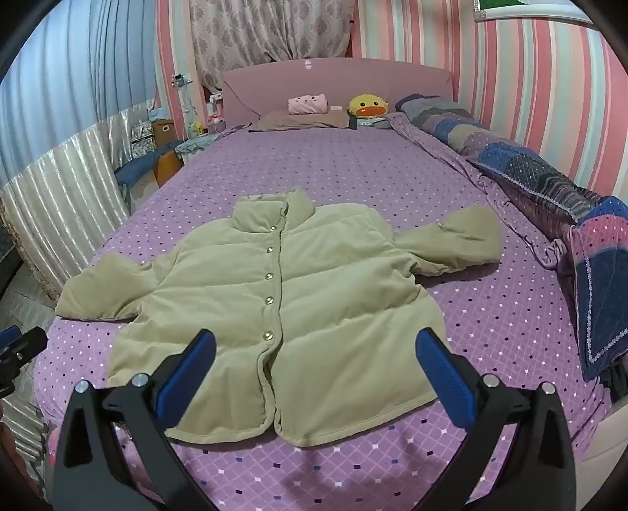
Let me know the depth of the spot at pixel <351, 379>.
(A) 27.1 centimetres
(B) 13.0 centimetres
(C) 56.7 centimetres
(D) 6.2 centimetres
A
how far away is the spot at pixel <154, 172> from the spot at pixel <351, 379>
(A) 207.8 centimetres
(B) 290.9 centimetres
A
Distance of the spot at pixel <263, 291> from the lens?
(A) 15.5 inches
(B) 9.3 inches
A
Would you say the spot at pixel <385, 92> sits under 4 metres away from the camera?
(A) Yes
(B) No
A
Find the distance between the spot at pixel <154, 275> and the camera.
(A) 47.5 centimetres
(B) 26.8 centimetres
A
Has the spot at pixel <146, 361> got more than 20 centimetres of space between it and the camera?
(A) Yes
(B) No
A
